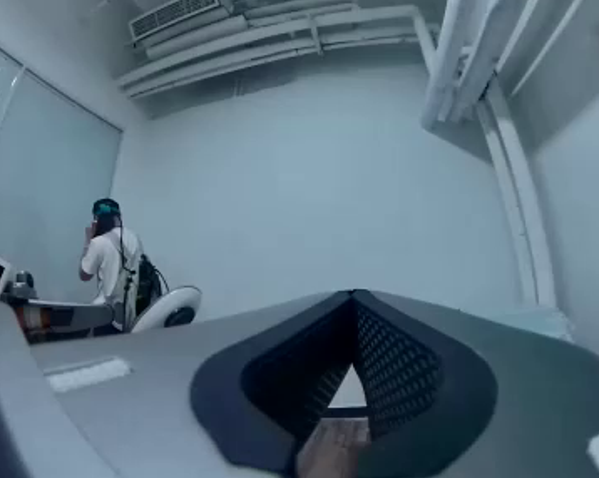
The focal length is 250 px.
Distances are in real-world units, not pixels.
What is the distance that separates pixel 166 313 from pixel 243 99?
183.2 centimetres

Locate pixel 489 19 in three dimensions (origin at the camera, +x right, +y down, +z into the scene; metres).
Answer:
(0.781, -0.903, 0.597)

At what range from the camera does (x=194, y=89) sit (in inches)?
91.94

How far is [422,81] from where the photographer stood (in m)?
1.610

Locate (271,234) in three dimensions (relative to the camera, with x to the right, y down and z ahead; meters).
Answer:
(-0.203, -0.028, 1.914)

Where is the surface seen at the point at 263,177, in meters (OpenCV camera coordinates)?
(-0.292, -0.468, 1.974)

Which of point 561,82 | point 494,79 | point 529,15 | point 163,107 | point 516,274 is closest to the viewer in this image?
point 529,15

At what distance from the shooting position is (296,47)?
1631 millimetres

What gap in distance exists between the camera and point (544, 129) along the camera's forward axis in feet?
2.833

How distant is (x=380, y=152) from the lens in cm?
169.5

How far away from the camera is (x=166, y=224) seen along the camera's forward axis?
223.6cm

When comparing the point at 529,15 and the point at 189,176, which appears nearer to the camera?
the point at 529,15

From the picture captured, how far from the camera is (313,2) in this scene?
137.1 centimetres

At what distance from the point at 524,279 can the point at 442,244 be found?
56.6cm

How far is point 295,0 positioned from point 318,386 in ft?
7.458

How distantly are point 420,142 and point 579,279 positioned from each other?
1.358 metres

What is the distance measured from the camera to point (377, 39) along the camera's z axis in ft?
4.788

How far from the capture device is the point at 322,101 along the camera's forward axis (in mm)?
1871

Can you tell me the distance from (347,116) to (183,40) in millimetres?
1517

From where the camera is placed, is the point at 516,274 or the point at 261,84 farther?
the point at 261,84

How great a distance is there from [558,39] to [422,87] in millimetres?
1158

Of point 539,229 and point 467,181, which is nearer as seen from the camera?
point 539,229

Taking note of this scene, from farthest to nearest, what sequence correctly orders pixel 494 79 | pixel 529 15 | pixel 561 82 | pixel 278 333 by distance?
pixel 494 79 > pixel 561 82 > pixel 529 15 > pixel 278 333
